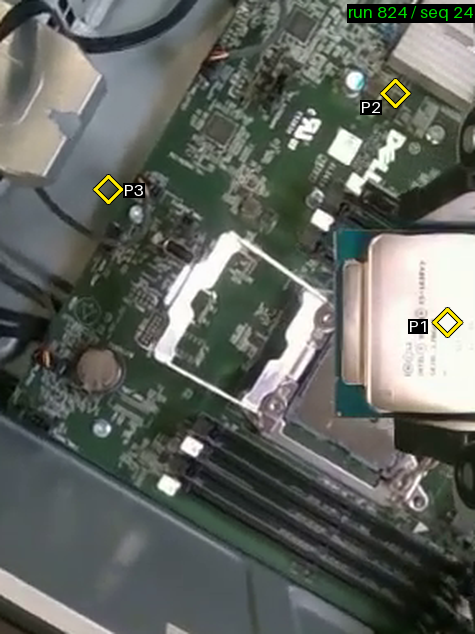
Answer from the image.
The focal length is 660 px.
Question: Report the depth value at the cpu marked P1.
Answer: 15.5 cm

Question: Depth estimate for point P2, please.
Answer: 31.0 cm

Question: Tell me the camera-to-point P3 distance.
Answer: 31.9 cm

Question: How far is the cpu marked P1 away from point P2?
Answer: 18.7 cm

